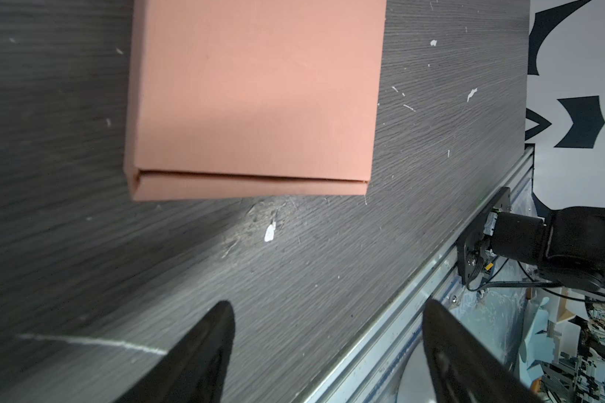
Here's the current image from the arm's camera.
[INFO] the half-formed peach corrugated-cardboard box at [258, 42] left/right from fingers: 2 cm left
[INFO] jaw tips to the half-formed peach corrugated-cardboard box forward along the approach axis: 4 cm
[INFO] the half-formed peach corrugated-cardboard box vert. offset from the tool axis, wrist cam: 9 cm up
